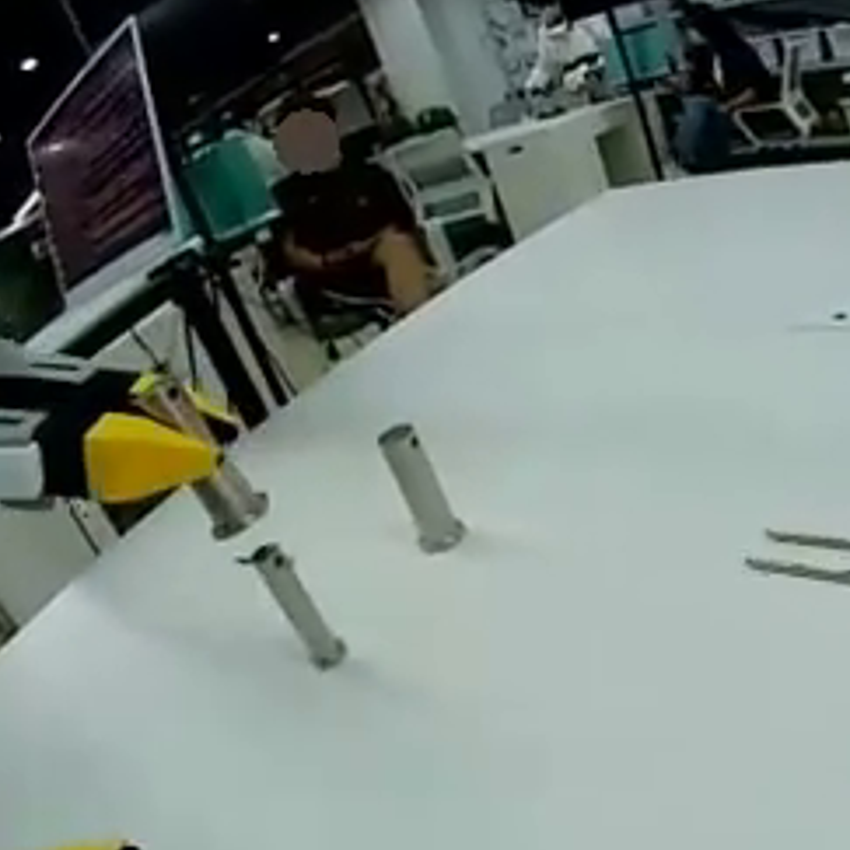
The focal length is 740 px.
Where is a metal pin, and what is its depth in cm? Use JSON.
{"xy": [438, 519], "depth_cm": 37.6}
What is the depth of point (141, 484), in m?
0.241
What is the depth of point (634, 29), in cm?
324.4
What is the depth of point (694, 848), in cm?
19.9
